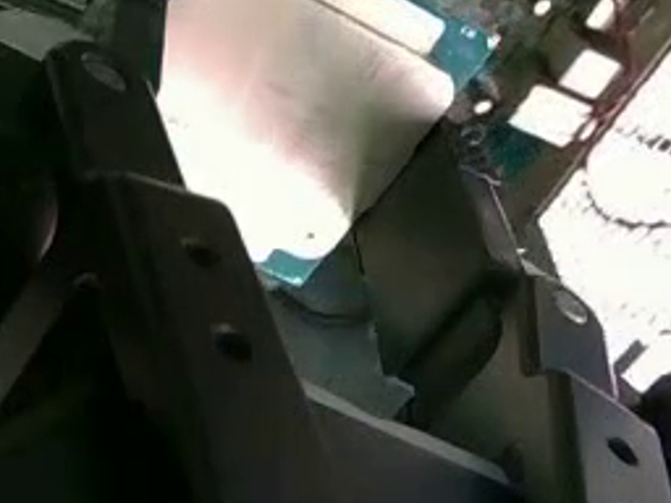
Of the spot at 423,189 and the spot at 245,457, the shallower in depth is the spot at 245,457.
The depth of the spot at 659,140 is 34.3 centimeters.
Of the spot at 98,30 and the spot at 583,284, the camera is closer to the spot at 98,30.
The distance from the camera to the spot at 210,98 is 14.4 centimeters.
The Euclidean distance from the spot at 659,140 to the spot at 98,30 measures 25.4 centimeters.
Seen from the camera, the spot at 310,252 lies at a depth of 16.4 centimeters.
